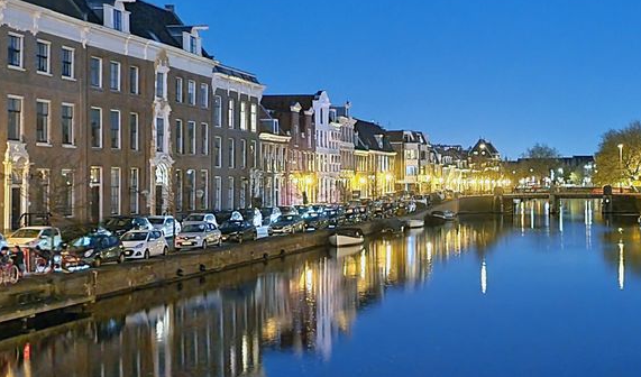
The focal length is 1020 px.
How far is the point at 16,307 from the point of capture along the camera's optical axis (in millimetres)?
32664

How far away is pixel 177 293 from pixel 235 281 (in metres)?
6.05

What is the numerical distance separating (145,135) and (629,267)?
1209 inches

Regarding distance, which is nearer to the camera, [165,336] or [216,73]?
[165,336]

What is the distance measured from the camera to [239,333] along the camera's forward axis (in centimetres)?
3410

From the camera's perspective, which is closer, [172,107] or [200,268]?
[200,268]

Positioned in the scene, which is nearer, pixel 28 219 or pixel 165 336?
pixel 165 336

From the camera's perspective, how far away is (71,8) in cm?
5666

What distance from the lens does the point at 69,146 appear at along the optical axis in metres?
55.7

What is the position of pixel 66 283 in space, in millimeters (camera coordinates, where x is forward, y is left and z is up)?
(36347, 8779, -3315)

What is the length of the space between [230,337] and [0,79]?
888 inches

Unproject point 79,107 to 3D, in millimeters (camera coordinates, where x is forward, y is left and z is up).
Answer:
(56715, 12931, 4348)

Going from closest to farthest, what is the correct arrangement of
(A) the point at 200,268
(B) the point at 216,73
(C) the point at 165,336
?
(C) the point at 165,336 → (A) the point at 200,268 → (B) the point at 216,73

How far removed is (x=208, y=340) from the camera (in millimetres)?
32480

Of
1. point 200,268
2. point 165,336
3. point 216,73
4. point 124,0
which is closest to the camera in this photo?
point 165,336

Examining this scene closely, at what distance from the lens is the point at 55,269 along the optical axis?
38797mm

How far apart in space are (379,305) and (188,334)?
11.7m

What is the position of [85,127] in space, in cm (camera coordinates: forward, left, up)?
(5731, 1272, 330)

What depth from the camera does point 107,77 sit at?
60026 millimetres

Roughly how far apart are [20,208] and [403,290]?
1886 centimetres

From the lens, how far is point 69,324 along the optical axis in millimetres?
33952

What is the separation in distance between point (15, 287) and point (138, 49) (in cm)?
3206

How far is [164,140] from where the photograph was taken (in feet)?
219
